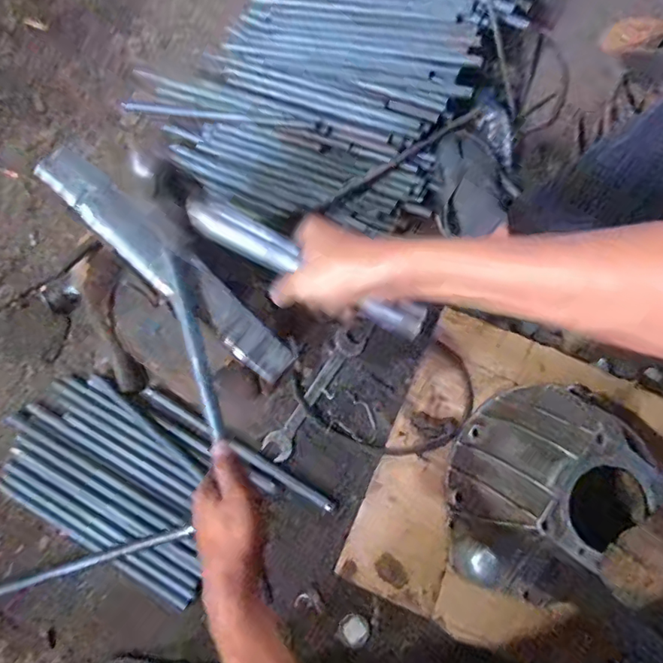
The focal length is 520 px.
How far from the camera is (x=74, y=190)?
19.49 inches

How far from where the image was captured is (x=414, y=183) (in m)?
0.846

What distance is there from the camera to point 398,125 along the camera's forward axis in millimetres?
833

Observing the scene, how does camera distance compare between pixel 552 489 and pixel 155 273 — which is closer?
pixel 155 273

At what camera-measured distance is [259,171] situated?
84.5cm

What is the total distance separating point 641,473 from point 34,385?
2.824ft

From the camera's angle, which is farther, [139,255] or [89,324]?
[89,324]

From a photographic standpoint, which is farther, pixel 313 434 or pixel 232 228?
pixel 313 434

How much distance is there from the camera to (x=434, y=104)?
83.0cm

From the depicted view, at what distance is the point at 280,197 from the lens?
0.835 metres

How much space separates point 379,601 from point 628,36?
1.085 m

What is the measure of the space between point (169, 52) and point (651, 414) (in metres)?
1.034

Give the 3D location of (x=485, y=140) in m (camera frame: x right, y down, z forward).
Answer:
(0.261, -0.323, 0.879)

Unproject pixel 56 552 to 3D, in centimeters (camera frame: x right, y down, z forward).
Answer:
(-39.3, 31.4, 73.8)

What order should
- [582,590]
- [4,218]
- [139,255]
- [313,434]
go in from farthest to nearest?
[4,218] → [313,434] → [582,590] → [139,255]

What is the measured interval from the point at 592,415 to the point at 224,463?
0.524m

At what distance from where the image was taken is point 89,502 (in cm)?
74.5

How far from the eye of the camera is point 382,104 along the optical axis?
835mm

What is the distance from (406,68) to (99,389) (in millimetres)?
699

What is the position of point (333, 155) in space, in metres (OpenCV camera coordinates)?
(0.003, -0.288, 0.847)

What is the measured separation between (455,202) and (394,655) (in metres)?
0.693

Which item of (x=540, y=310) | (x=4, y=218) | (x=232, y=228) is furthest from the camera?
(x=4, y=218)

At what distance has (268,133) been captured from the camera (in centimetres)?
85.1
